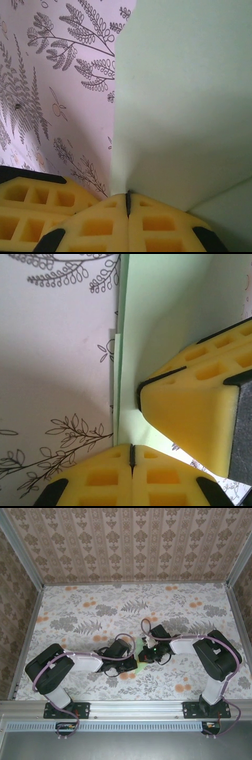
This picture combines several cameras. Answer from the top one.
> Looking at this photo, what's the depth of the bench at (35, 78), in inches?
Around 5.0in
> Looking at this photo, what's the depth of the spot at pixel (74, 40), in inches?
Around 3.5in
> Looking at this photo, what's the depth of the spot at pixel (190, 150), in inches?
Around 2.5in
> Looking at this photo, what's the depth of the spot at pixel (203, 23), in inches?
Around 2.0in
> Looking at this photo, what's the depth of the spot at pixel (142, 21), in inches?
Around 2.5in
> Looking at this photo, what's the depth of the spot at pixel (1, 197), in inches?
Around 3.8in
